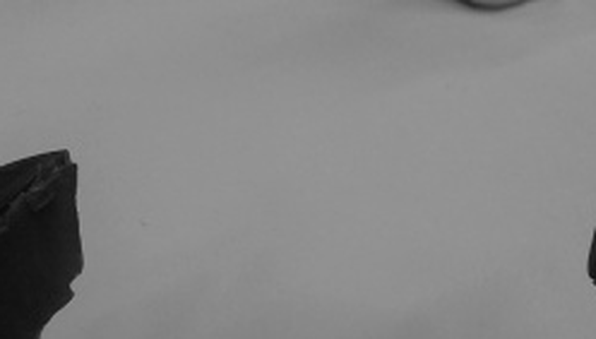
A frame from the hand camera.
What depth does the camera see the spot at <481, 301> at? 17.9 cm
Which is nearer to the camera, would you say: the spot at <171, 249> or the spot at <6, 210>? The spot at <6, 210>
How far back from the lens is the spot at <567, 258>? 19.3 cm
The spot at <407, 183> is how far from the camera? 21.9 cm
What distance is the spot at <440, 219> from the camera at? 20.5 cm
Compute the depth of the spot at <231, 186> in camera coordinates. 21.7 cm
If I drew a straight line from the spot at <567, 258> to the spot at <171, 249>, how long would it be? 14.5 cm
